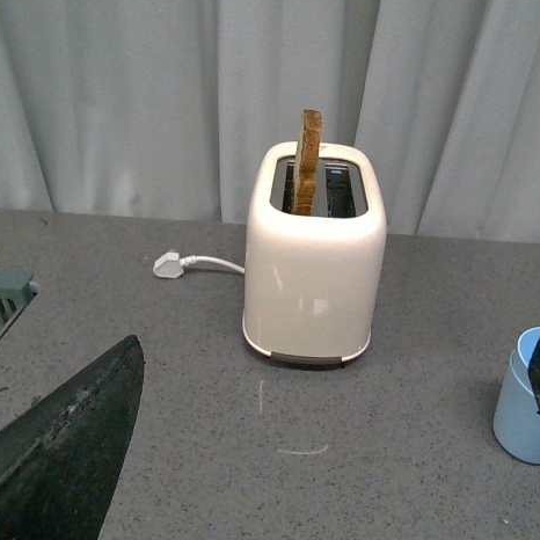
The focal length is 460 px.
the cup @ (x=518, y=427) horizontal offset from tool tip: right by 18.2 centimetres
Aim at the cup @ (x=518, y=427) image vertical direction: down
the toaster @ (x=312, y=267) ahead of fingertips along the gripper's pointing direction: 27.4 centimetres
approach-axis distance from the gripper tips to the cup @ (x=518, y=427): 18.8 centimetres
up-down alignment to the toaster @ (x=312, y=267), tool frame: down by 13.5 centimetres
